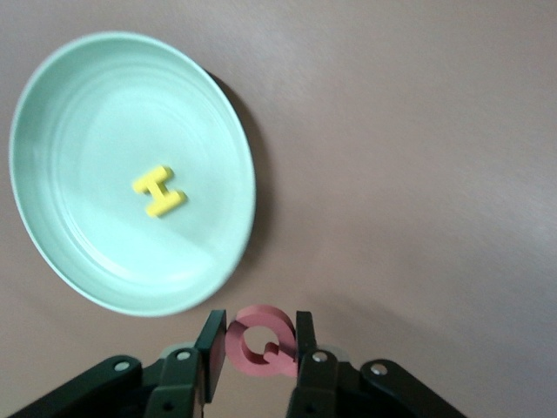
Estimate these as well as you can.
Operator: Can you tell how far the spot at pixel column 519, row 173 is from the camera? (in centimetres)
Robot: 20.2 cm
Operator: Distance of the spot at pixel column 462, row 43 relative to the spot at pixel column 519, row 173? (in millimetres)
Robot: 85 mm
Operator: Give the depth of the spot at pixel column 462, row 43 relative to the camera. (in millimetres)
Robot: 197 mm
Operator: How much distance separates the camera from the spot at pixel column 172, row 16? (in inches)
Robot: 9.2 in
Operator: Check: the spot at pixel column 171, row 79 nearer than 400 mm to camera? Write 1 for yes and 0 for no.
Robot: 1
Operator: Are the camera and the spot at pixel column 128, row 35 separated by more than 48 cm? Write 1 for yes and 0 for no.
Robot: 0
